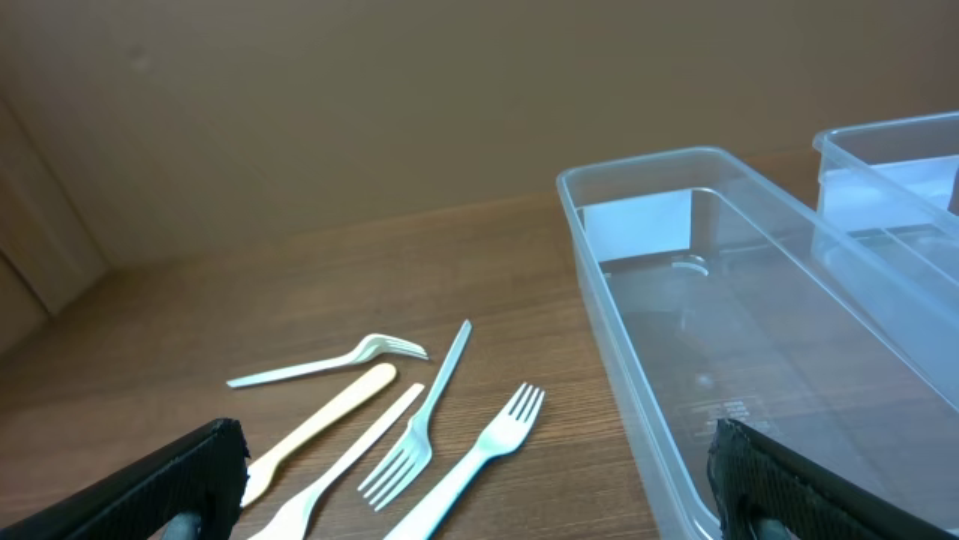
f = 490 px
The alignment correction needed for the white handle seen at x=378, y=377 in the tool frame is 3.0 inches to the left and 6.4 inches down.
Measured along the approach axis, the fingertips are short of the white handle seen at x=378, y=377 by 8.9 inches.
